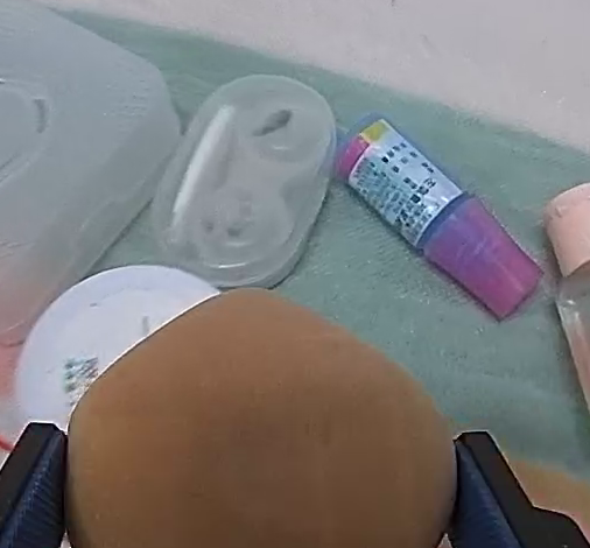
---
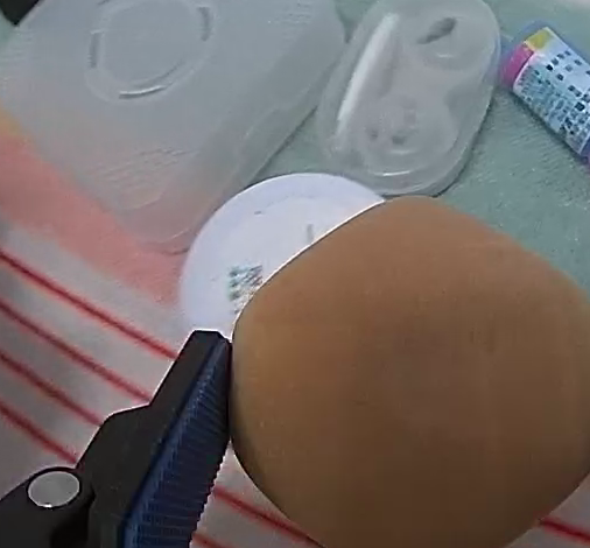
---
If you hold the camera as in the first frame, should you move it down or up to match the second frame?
Down

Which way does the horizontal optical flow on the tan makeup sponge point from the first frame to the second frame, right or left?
Right

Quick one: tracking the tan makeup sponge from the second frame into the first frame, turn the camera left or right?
Left

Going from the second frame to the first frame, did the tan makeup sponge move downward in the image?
Yes

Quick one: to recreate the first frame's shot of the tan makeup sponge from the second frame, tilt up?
Yes

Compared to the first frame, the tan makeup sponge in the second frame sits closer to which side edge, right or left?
Right

